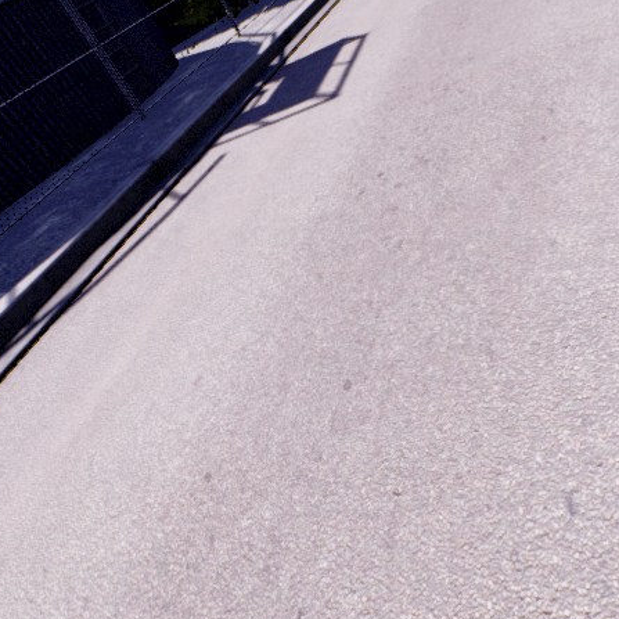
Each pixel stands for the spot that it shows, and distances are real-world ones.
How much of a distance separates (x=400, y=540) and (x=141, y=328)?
8.21ft

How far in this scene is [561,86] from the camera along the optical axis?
3124mm

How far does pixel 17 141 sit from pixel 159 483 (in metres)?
10.4

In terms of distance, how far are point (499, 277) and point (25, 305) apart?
4285 mm

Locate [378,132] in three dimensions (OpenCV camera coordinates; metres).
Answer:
(0.61, -1.56, 3.97)

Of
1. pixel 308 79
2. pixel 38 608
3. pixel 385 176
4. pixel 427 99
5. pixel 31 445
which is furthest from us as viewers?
pixel 308 79

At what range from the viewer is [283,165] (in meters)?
4.44

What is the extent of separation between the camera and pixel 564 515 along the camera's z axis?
1.29 m

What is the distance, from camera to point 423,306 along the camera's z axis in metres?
2.18

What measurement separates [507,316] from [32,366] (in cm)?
365

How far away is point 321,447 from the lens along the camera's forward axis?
184 centimetres

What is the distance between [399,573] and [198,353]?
5.81 feet

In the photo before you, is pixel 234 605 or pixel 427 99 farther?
pixel 427 99

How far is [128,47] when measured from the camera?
1162cm

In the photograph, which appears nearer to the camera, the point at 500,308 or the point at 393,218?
the point at 500,308

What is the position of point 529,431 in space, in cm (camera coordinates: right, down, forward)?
(76, 42, 151)

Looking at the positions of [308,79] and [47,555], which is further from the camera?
[308,79]

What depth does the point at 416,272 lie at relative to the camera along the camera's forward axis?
94.0 inches

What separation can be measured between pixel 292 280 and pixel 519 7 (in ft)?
13.4

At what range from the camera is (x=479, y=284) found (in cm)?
212

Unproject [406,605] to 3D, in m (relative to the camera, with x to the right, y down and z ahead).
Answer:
(0.29, 0.89, 1.30)

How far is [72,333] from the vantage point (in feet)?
12.5

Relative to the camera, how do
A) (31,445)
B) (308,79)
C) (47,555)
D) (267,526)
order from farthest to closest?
(308,79), (31,445), (47,555), (267,526)
